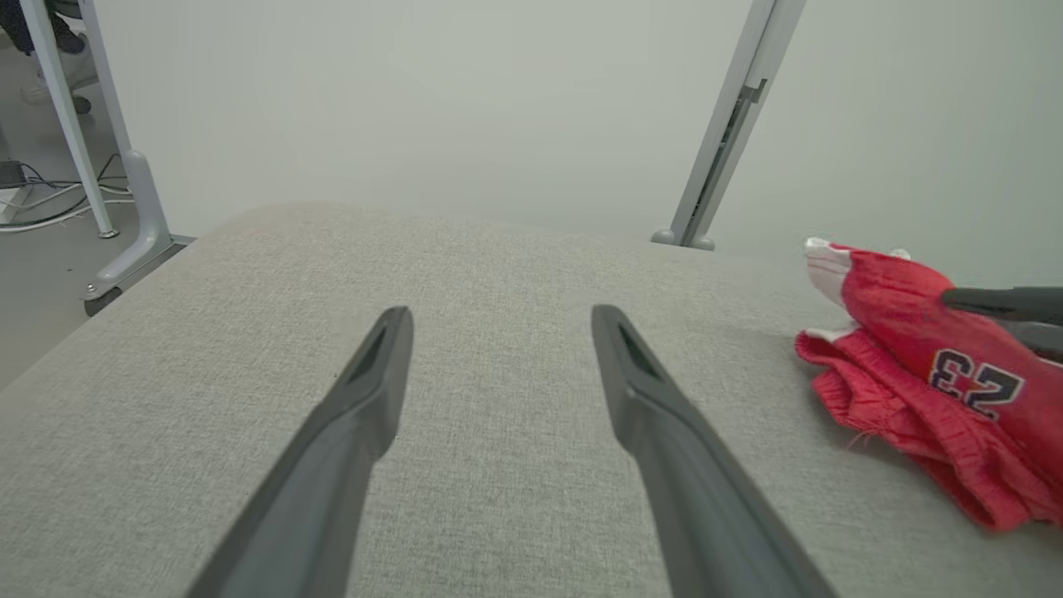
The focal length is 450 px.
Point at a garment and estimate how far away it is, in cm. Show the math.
Location: (935, 396)
Opposite edges: (906, 455), (999, 324)
Size in pixels = √((999 − 906)² + (455 − 324)²) = 161 px
True size ≈ 7.8 cm
Depth = focal length × true size / size in pixels = 450 × 7.8 / 161 = 21.8 cm
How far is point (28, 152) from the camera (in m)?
1.28
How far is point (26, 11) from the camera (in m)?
0.74
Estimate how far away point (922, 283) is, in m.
0.23
